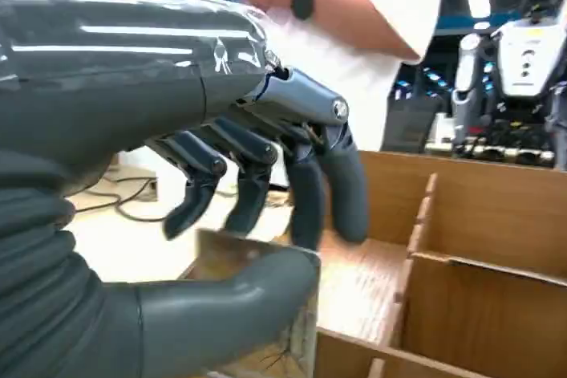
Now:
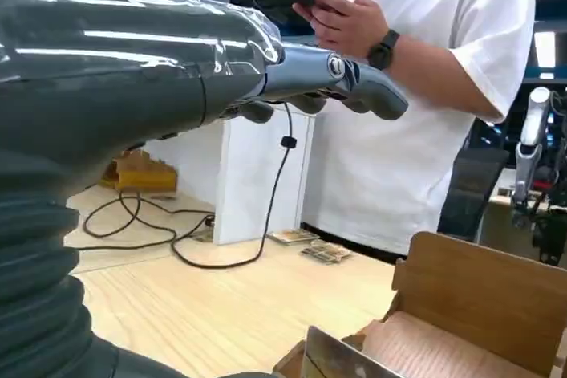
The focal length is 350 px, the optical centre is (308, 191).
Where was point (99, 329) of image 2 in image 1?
hidden
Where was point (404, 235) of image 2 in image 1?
hidden
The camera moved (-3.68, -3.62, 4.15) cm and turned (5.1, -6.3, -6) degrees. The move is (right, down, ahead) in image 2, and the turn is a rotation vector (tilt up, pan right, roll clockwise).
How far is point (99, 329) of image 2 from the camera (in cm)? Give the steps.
In image 1: hidden, so can't triangulate
Depth ≈ 30.5 cm
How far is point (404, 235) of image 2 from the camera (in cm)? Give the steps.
In image 1: hidden, so can't triangulate
Depth ≈ 66.2 cm
